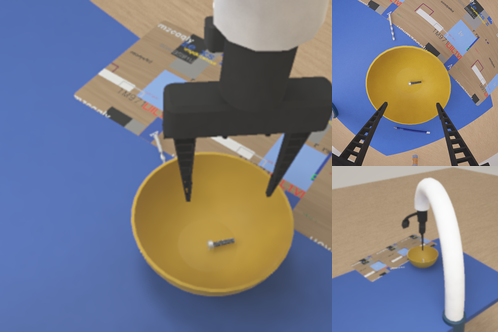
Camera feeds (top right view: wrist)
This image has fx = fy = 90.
How much distance separates the camera from the pen @ (412, 130)?
Answer: Roughly 28.7 centimeters
Next, the distance between the pen @ (412, 130) and the bolt @ (414, 82).
Answer: Roughly 17.5 centimeters
Distance from camera to the point at (485, 56): does it exceed 10 centimeters?
Answer: Yes
The bowl @ (397, 89) and the point at (390, 126): how much farther off is the second one?
Answer: Roughly 6.0 centimeters
Estimate the distance between the camera and the bolt @ (414, 82).
Answer: Roughly 21.7 centimeters
Which is nearer to the camera, would you say: the point at (349, 54) or the point at (348, 118)?
Answer: The point at (349, 54)
Tell me the distance between the camera and the point at (430, 71).
Answer: Roughly 20.0 centimeters
Let me know whether the point at (370, 2) is farther from the camera than 7 centimeters.
Answer: Yes
